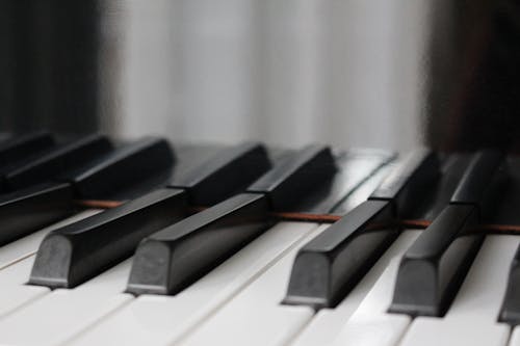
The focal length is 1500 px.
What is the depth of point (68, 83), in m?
0.679
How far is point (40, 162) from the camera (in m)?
0.612
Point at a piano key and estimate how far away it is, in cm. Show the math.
Pixel: (196, 297)
Opposite edges: (71, 345), (316, 227)
Span in the image = √((316 - 71)² + (345 - 227)²) = 272 px
Physical span ≈ 8.3 cm
Depth = focal length · physical span / span in the image = 1500 · 8.3 / 272 = 45.8 cm
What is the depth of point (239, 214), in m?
0.527
